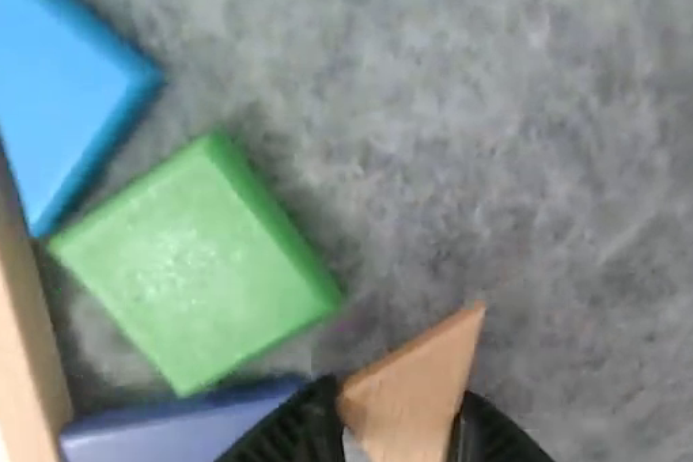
If you average the pixel positions of the light blue triangle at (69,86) and the green square, is the result to the right or left of the light blue triangle?
right
Poking the green square so it drifts away from the light blue triangle: left or right side, as the camera sees it?
left
If objects in the photo were listed from top to bottom, which of the green square or the light blue triangle would come later?
the green square
